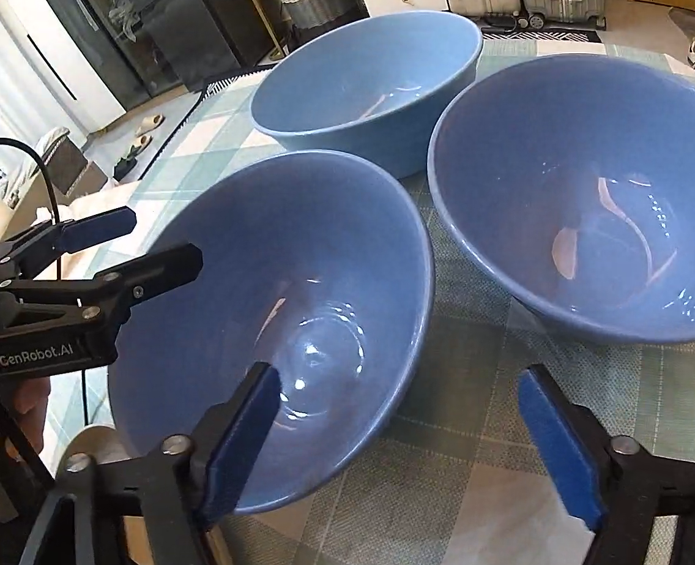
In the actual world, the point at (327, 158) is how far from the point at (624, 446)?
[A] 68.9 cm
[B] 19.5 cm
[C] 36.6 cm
B
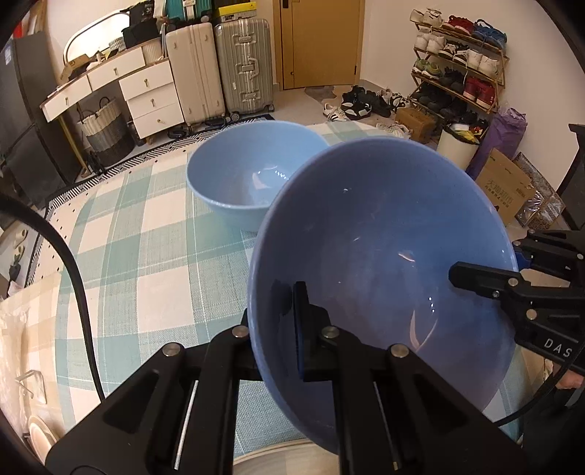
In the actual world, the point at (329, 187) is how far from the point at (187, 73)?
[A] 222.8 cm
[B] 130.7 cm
A
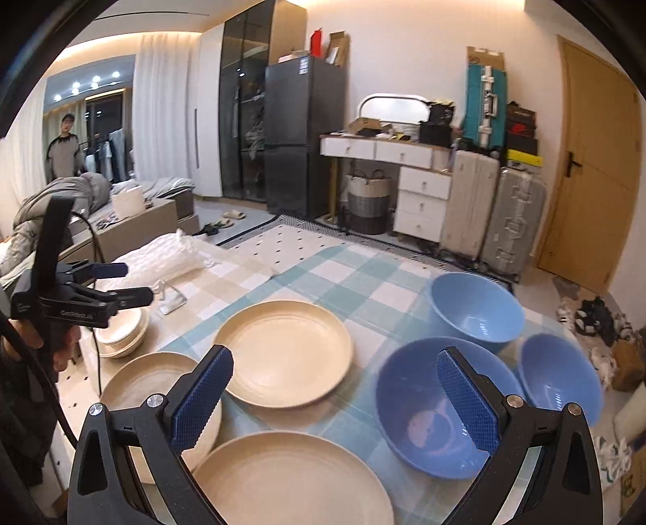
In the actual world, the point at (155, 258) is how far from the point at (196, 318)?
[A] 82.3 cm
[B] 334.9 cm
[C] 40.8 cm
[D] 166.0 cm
C
